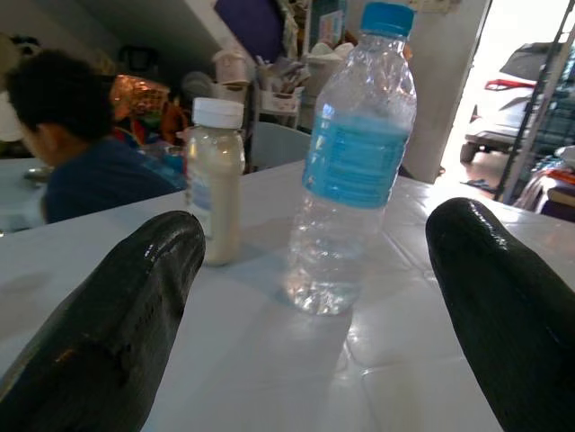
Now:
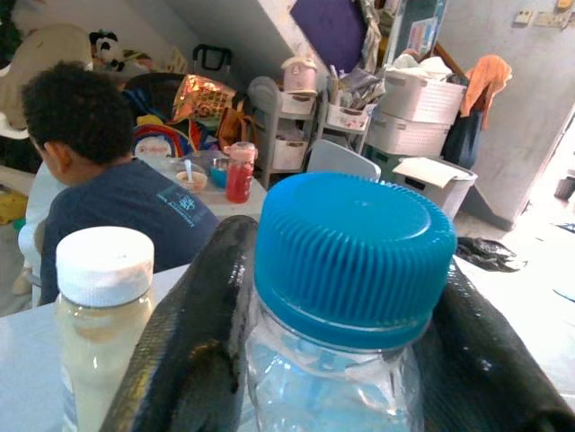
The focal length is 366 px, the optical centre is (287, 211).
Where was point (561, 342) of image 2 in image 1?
hidden
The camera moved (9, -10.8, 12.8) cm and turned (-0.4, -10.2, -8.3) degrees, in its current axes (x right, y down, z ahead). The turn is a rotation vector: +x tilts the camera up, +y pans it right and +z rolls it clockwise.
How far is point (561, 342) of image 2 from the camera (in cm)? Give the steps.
Match in image 1: hidden, so can't triangulate
Estimated depth ~ 40.6 cm
